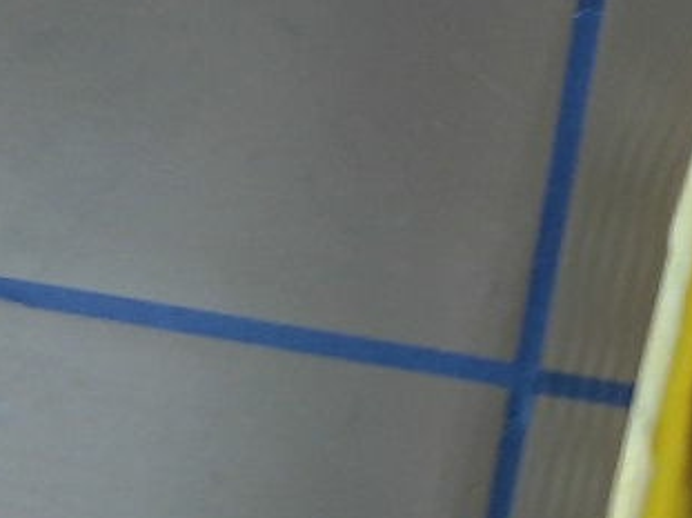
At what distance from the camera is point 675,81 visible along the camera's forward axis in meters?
0.372

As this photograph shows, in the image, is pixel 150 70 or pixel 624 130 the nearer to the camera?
pixel 624 130

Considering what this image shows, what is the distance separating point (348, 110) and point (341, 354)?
0.094m

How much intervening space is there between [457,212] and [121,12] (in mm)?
146

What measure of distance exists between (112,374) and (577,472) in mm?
186

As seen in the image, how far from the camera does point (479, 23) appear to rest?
383 millimetres

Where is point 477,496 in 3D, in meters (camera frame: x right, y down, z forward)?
(0.051, 0.094, 0.401)

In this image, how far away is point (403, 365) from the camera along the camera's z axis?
0.401 meters

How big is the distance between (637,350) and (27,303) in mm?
238

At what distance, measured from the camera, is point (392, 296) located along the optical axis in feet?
1.309

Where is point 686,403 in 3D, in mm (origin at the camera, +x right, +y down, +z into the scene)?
(117, 50, 345)

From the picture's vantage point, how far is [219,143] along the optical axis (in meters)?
0.405

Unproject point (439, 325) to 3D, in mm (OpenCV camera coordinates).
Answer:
(36, 26, 397)

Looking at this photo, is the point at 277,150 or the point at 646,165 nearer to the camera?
the point at 646,165

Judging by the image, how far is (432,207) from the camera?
39.3cm

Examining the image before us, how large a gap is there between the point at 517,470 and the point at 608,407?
0.043 m

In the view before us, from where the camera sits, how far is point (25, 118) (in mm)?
417

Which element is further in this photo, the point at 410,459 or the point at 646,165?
the point at 410,459

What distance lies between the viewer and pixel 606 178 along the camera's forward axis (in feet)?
1.247

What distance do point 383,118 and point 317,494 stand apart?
15.0cm

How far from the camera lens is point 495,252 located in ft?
1.281
